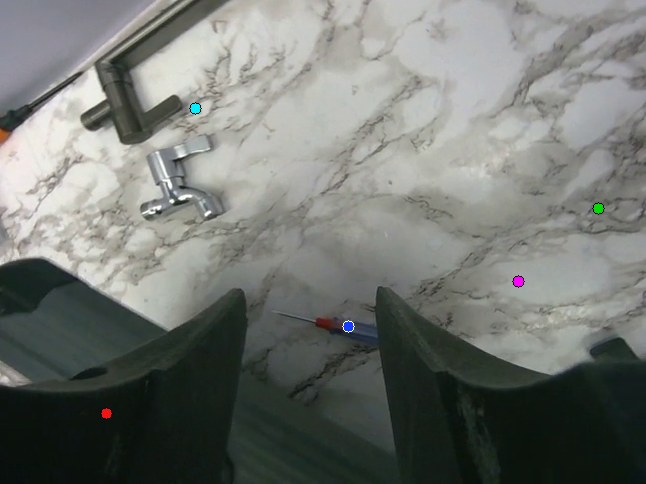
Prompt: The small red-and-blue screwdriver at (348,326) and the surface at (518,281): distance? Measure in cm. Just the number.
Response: 15

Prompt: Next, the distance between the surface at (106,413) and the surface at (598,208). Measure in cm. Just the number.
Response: 34

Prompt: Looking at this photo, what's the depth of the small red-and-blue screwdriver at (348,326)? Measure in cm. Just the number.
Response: 36

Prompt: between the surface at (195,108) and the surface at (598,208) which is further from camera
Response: surface at (195,108)

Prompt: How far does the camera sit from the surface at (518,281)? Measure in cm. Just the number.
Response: 32

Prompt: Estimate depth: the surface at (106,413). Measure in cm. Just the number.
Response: 5

